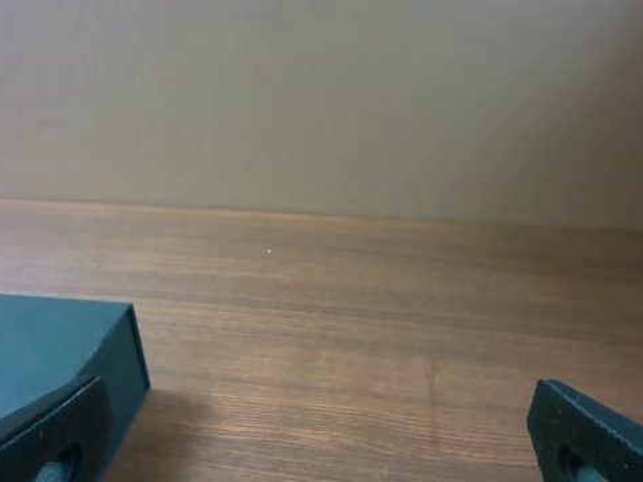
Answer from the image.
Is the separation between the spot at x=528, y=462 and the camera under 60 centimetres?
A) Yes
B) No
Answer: A
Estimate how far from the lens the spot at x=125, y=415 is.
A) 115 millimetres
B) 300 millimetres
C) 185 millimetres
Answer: B
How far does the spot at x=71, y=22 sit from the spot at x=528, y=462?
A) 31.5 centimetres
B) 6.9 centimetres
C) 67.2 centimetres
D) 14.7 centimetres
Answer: C
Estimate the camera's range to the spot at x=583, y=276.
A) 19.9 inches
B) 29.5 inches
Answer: A
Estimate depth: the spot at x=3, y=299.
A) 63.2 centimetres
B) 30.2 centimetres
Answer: B
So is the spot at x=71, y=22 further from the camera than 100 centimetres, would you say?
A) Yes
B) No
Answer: B
